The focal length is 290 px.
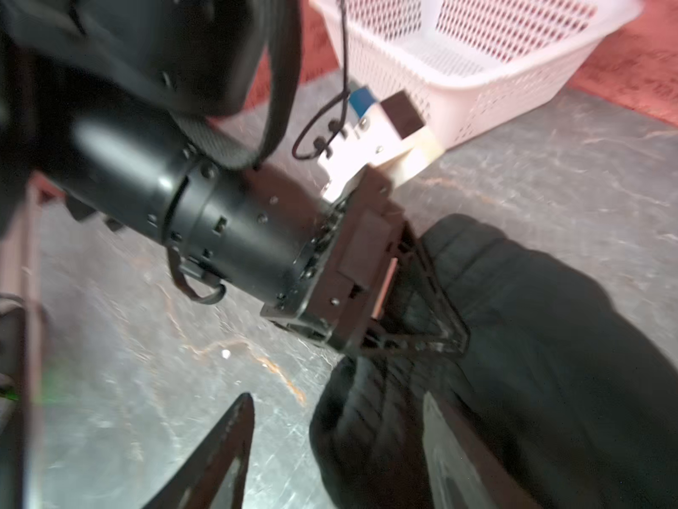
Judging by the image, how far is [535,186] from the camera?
31.8 cm

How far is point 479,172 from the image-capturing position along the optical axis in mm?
337

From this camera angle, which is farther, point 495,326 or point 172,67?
point 495,326

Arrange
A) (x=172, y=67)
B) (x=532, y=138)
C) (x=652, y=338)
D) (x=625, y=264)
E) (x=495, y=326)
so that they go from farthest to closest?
(x=532, y=138), (x=625, y=264), (x=652, y=338), (x=495, y=326), (x=172, y=67)

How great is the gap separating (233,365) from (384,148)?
20.6cm

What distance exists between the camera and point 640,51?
0.36 meters

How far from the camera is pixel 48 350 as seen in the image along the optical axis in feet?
0.90

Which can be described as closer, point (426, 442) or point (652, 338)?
point (426, 442)

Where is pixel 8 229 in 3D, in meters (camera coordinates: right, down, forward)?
(-0.107, -0.008, 0.091)

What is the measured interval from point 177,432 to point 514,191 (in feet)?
1.27

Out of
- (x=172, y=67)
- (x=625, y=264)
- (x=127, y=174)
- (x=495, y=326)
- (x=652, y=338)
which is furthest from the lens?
(x=625, y=264)

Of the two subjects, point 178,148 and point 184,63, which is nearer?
point 184,63

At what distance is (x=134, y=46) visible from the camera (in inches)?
3.06

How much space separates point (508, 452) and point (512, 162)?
29.2cm

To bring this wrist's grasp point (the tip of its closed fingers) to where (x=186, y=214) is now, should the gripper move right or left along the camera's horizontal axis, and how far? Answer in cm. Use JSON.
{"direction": "left", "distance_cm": 5.7}

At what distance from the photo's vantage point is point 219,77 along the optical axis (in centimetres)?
9.0

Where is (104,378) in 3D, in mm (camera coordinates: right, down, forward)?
(-209, 103, 254)

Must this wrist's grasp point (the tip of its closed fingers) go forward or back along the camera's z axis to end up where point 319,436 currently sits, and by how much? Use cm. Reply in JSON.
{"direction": "forward", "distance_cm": 8.9}

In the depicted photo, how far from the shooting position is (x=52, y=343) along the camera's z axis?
0.28 metres

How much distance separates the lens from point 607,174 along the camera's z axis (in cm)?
31.5

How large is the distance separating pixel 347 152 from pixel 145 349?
248 mm

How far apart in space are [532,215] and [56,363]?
48.3cm

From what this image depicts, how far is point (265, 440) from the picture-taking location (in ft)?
0.71

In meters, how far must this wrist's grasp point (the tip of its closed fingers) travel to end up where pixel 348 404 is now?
0.11

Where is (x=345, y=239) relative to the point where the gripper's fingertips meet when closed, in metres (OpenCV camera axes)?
(0.005, -0.053, 0.011)

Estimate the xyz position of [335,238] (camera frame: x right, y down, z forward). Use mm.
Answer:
(-1, -6, 106)

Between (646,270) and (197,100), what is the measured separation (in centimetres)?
35.9
